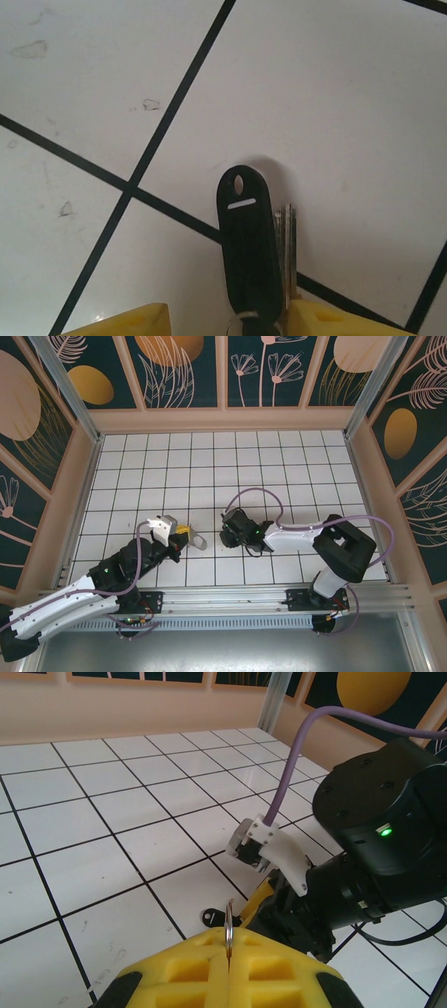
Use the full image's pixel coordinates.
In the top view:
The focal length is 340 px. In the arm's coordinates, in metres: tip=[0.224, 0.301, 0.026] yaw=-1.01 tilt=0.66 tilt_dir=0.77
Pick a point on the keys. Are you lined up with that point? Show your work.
Keys: at (248, 243)
Going straight down, the gripper lands at: (233, 313)
Gap right in the picture ≈ 0.005 m
Gap up in the picture ≈ 0.022 m
Picture right, in the arm's axes = (cos(yaw), sin(yaw)) = (cos(-1.01), sin(-1.01)) = (0.532, -0.847)
Picture up, in the arm's axes = (-sin(yaw), cos(yaw)) = (0.847, 0.532)
Move = gap right × picture right + gap up × picture up = 0.005 × (0.532, -0.847) + 0.022 × (0.847, 0.532) = (0.021, 0.007) m
Target = tip + move = (0.224, 0.301) + (0.021, 0.007) = (0.245, 0.308) m
Distance to move = √(0.021² + 0.007²) = 0.022 m
Lined up (within 0.02 m)? 0.022 ≥ 0.02, so no
